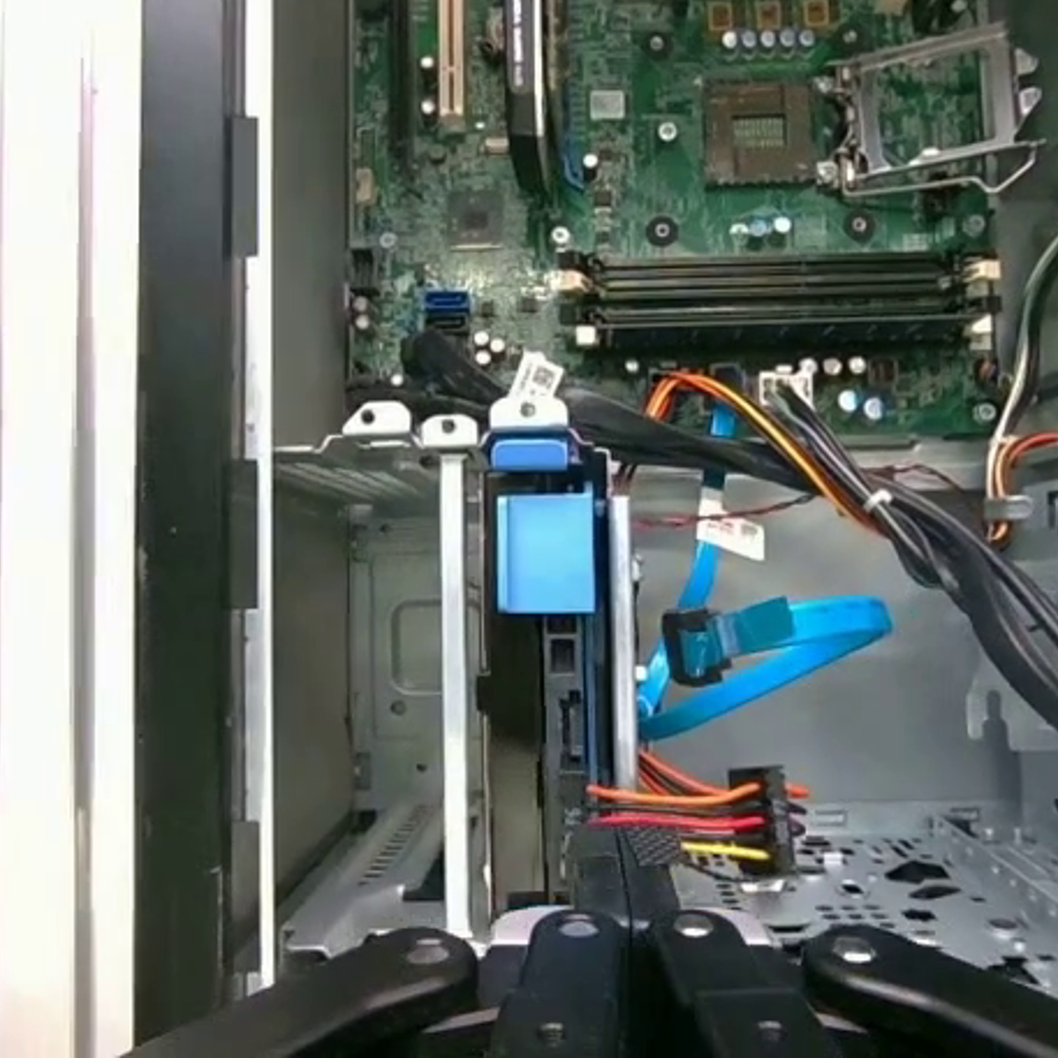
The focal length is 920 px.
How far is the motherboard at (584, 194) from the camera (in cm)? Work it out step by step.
Real size: about 23.9 cm
Endpoints: (355, 194), (987, 194)
Size in the image = 987 - 355 = 632 px
Depth = focal length * real size / size in the image = 920 * 23.9 / 632 = 34.8 cm
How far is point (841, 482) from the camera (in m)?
0.29
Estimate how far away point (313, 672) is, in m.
0.30
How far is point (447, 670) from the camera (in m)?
0.21
